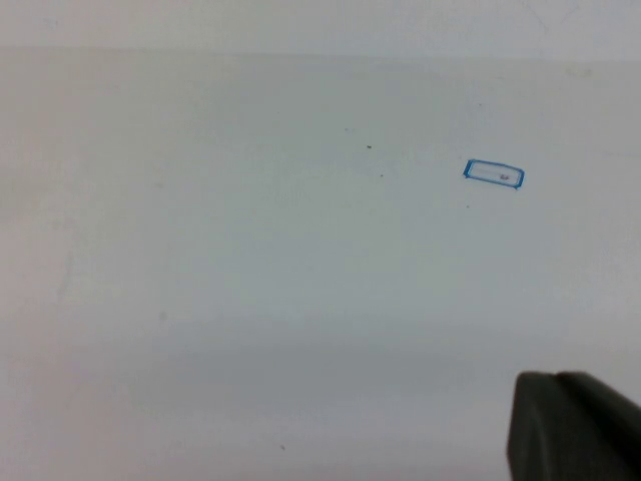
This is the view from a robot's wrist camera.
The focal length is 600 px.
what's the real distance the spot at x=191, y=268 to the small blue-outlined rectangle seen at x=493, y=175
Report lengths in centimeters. 20.2 centimetres
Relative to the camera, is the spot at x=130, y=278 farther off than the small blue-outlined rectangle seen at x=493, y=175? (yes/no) no
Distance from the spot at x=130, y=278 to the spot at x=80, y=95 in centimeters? 19.3 centimetres
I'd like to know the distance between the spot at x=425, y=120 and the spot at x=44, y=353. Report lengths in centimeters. 29.3 centimetres
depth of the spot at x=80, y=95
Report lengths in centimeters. 44.4 centimetres
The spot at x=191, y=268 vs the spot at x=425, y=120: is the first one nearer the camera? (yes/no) yes
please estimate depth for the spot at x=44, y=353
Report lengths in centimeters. 28.3 centimetres
